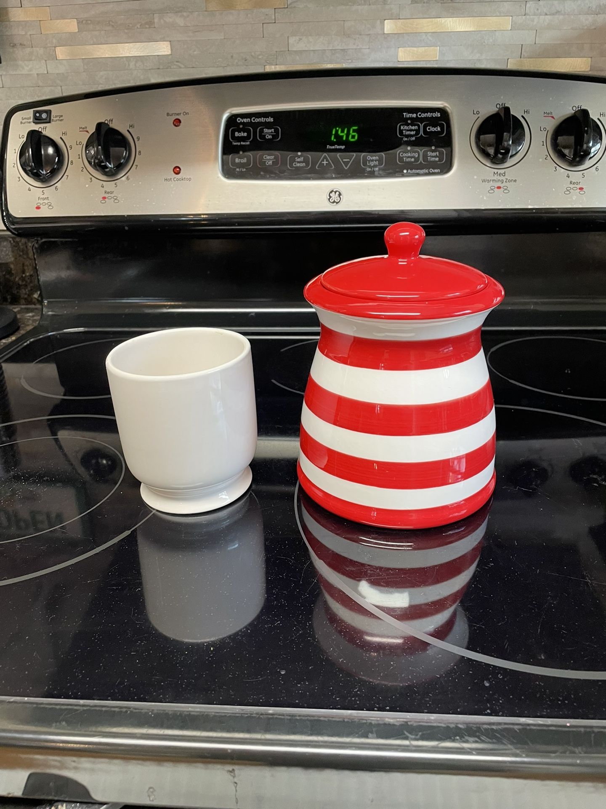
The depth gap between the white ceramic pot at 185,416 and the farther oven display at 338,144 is 30 cm.
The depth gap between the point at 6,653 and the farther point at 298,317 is 52 cm.
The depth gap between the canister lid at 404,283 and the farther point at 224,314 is 48 cm.
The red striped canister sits 58 cm from the camera.
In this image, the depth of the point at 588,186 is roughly 89 cm.
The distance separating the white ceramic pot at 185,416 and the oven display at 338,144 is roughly 43 cm.
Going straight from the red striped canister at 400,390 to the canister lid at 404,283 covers 7 cm.
